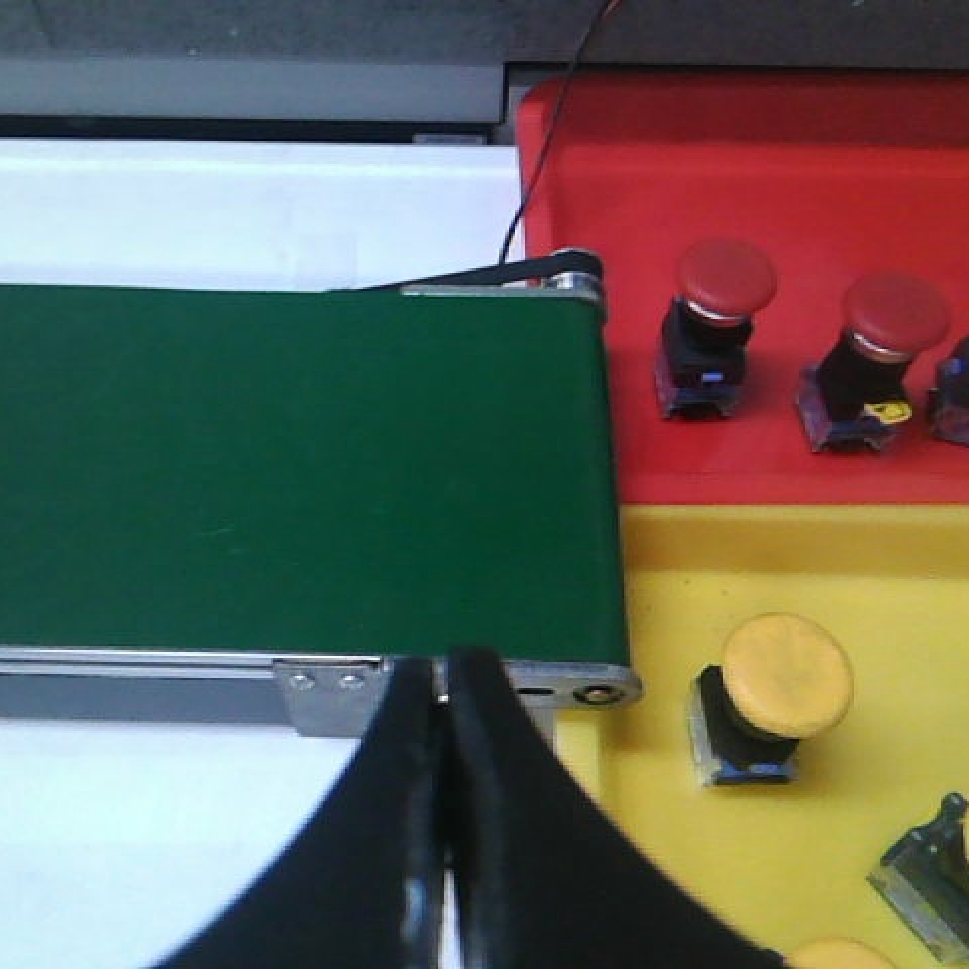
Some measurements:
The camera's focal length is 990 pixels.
[request] width check, the red button at (723,273) vs 2.1 centimetres: is it wider
Write 1 for yes and 0 for no.
[reply] 1
[request] I'm trying to tell which is farther from the camera, the red button at (723,273) or the red tray at (953,180).
[reply] The red tray.
